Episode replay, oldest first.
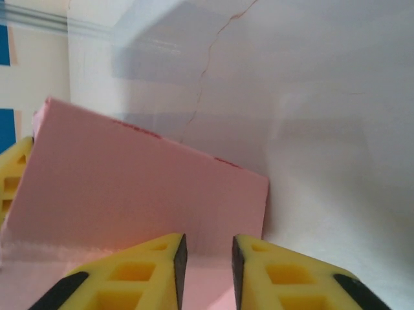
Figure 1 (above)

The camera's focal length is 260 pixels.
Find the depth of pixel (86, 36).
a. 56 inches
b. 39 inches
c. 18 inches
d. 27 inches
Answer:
c
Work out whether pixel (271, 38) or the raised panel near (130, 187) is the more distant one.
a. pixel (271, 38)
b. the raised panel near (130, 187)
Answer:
a
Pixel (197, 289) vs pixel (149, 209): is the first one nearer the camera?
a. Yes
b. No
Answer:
b
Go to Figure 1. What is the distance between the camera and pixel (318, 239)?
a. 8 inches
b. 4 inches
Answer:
b
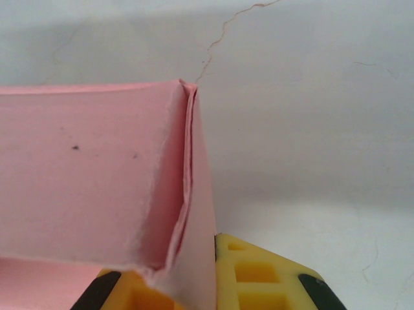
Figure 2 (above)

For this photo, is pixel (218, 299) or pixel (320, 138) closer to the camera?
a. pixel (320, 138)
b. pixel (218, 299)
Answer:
b
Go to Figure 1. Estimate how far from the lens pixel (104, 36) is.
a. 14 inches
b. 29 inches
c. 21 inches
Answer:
a
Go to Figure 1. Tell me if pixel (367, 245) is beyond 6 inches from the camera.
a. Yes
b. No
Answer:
b
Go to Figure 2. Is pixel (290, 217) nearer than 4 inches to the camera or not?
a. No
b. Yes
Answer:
a
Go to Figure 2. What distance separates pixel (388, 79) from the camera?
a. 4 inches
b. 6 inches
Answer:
b
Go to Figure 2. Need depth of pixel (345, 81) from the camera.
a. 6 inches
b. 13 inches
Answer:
a
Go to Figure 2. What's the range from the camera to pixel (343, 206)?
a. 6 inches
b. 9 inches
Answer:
a
